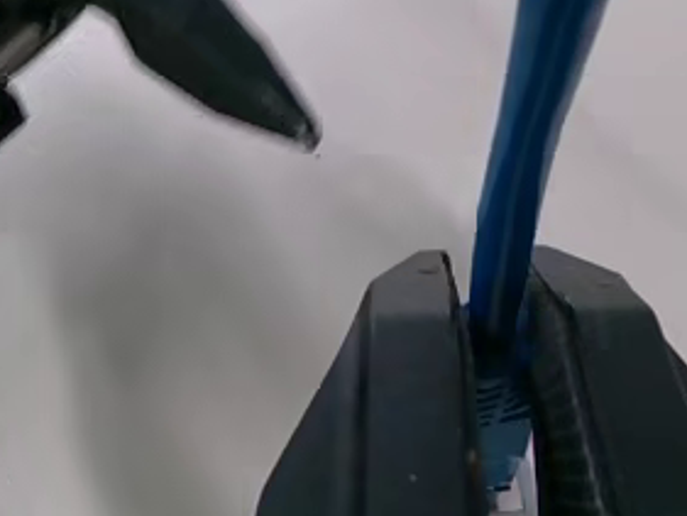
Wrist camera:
Input: Is the spot at pixel (209, 272) less than 60 centimetres out from the lens?
Options: Yes | No
Output: Yes
Input: How far away does the spot at pixel (399, 309) sit from the point where this was shot?
Options: 24.5 centimetres | 43.4 centimetres | 7.8 centimetres | 13.8 centimetres
Output: 7.8 centimetres
Input: what depth is the spot at pixel (504, 377) at
Options: 8.8 centimetres | 17.6 centimetres | 35.2 centimetres | 70.4 centimetres
Output: 8.8 centimetres
Input: how far is the spot at pixel (399, 309) from the spot at pixel (319, 458) in real life
Give it in centimetres.
Output: 1.5 centimetres
Input: From the viewpoint of this shot, is the spot at pixel (319, 458) under 10 centimetres away?
Options: Yes | No
Output: Yes
Input: I wonder if the spot at pixel (402, 182) is further away from the camera than the spot at pixel (575, 336).
Options: No | Yes
Output: Yes
Input: The spot at pixel (551, 368) is how far from the camera?
Options: 3.6 centimetres | 7.5 centimetres | 5.2 centimetres | 10.8 centimetres
Output: 7.5 centimetres
